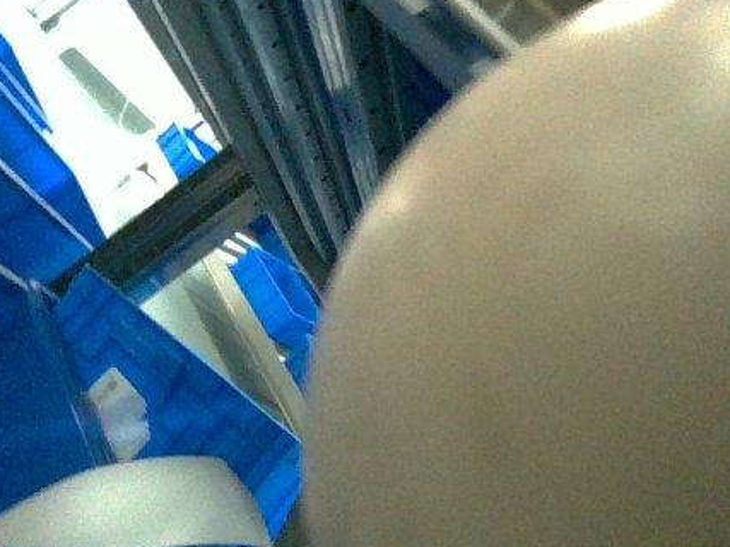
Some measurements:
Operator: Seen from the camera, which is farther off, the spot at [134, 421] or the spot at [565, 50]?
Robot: the spot at [134, 421]
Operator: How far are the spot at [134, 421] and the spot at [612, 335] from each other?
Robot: 74.6 centimetres
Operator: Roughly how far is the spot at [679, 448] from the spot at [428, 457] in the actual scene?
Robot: 2.0 centimetres
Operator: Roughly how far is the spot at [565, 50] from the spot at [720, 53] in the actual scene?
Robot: 1.4 centimetres
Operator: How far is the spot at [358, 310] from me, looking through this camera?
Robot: 6.8 centimetres
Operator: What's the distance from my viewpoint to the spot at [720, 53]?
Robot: 5.5 centimetres
